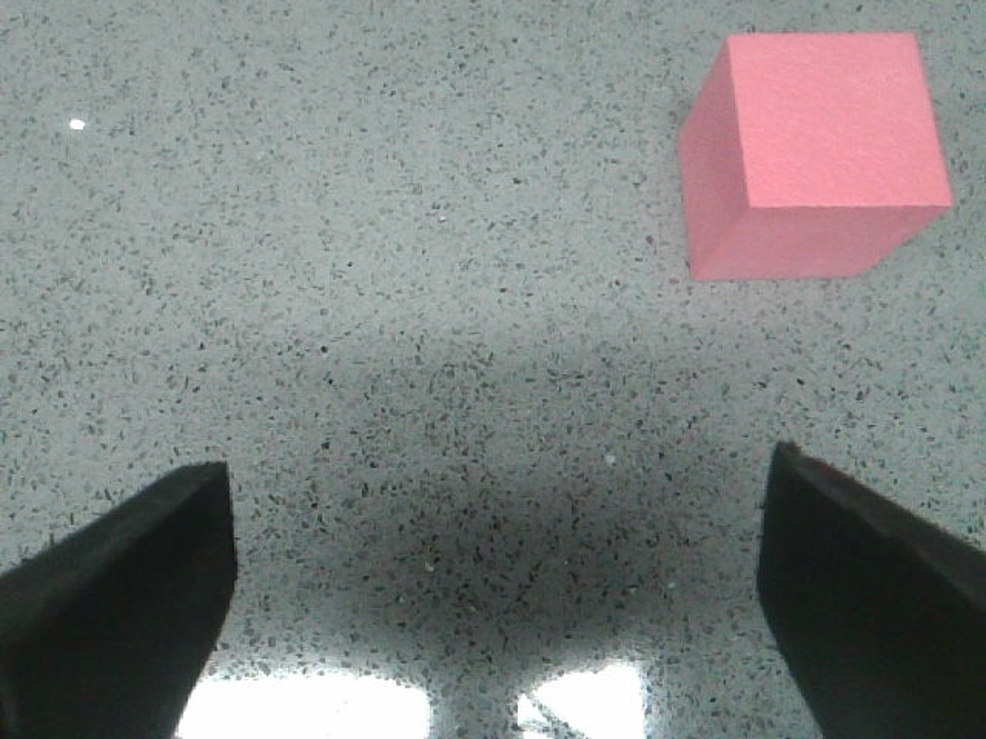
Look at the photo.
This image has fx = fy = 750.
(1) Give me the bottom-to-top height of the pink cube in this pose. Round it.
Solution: 6 cm
